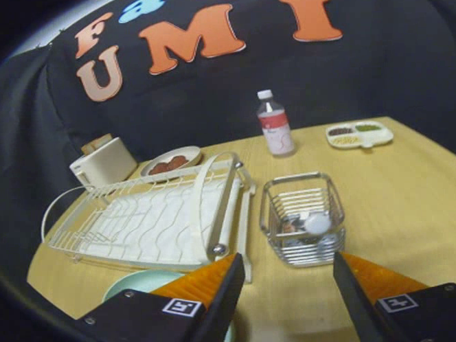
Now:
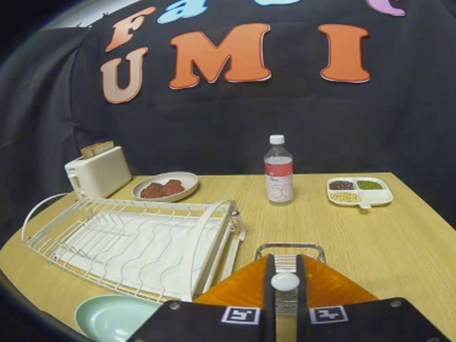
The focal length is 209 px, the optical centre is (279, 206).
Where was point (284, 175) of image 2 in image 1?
[280, 126]
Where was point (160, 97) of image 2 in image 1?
[143, 85]
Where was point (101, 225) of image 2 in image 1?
[117, 210]
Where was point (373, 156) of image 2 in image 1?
[366, 105]
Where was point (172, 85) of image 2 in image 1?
[152, 72]
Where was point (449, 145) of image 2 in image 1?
[440, 84]
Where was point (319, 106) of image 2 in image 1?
[304, 61]
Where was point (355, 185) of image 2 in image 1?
[354, 130]
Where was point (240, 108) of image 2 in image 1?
[226, 77]
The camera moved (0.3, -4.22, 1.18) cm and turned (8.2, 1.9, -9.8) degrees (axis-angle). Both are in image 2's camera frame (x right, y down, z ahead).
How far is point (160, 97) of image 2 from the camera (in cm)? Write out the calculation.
Match in image 1: (143, 85)
Lens distortion: too large to triangulate
Depth by eye: about 64.0 cm
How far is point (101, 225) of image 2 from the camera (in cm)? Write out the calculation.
Match in image 1: (117, 210)
Lens distortion: too large to triangulate
Depth by eye: about 39.2 cm
